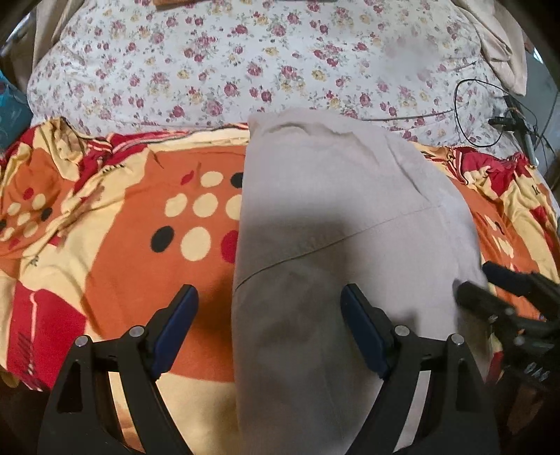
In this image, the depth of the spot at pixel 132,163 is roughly 29 centimetres.
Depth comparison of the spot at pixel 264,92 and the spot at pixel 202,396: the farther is the spot at pixel 264,92.
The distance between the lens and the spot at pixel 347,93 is 34 centimetres.
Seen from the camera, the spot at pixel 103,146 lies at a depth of 34 centimetres.
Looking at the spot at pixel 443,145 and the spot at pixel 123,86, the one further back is the spot at pixel 443,145.
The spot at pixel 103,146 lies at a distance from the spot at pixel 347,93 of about 52 centimetres.
